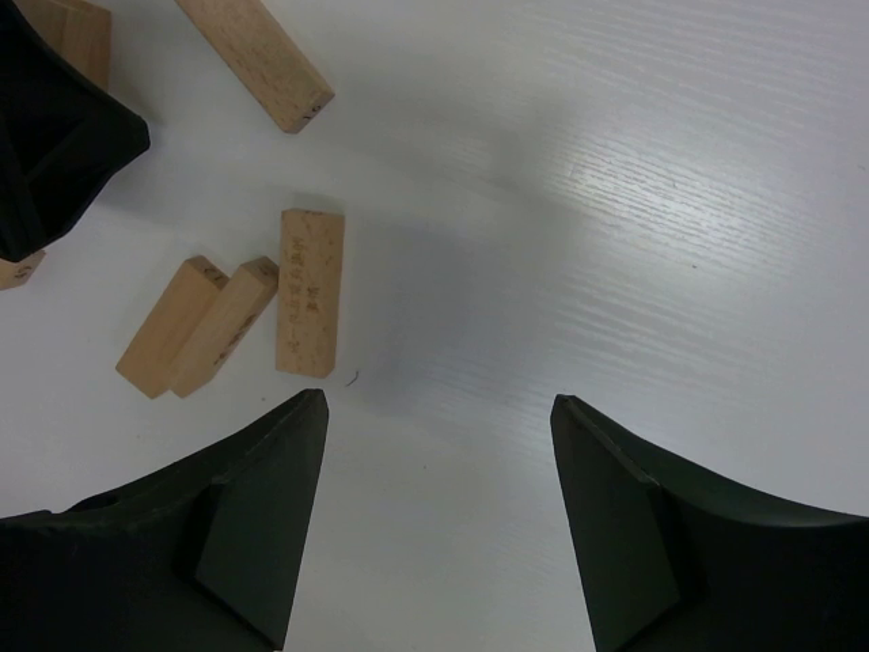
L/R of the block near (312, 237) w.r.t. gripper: Left.
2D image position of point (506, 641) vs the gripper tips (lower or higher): Lower.
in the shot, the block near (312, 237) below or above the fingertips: Above.
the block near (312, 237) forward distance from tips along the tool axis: 4.0 in.
